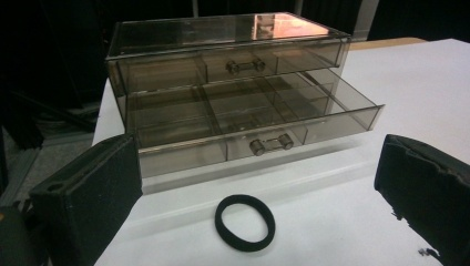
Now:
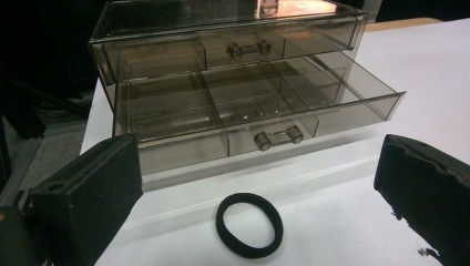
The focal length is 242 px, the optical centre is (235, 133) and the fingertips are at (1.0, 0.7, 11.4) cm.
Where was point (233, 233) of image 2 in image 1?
[230, 229]
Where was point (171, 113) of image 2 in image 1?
[174, 122]
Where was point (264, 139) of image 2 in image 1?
[258, 145]
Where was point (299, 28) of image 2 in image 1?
[291, 47]
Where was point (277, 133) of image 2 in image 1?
[270, 140]
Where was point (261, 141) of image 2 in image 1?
[255, 147]
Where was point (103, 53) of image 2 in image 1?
[117, 69]
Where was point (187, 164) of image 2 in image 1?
[188, 168]
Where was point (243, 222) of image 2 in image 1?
[240, 220]
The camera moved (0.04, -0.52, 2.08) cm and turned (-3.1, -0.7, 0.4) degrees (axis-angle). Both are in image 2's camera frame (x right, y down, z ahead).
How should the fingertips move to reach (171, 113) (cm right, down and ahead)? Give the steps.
Match in image 1: (174, 122)
Lens distortion: small
Corrected for the turn = (174, 122) rotated by (3.1, 0.7, -0.4) degrees = (177, 109)
Shift in x = 177 - 171 = 6 px, too small to triangulate
Depth ≈ 21.6 cm
Right of the camera = (x - centre x) × depth / focal length = (171 - 235) × 21.6 / 242 = -5.7 cm
Down from the camera = (y - centre y) × depth / focal length = (113 - 133) × 21.6 / 242 = -1.8 cm
Offset = (right, down, depth) - fingertips = (-5.7, -1.8, 21.6) - (1.0, 0.7, 11.4) = (-6.7, -2.5, 10.2) cm
Between the fingers? no
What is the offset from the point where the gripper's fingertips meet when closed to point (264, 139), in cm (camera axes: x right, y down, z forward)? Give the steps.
Match in image 1: (258, 145)
Lens distortion: small
Corrected for the turn = (258, 145) rotated by (3.1, 0.7, -0.4) degrees = (261, 132)
Shift in y = 132 - 139 = -7 px, too small to triangulate
Depth ≈ 16.8 cm
Right of the camera = (x - centre x) × depth / focal length = (264 - 235) × 16.8 / 242 = 2.0 cm
Down from the camera = (y - centre y) × depth / focal length = (139 - 133) × 16.8 / 242 = 0.4 cm
Offset = (right, down, depth) - fingertips = (2.0, 0.4, 16.8) - (1.0, 0.7, 11.4) = (1.0, -0.3, 5.4) cm
Between the fingers? no
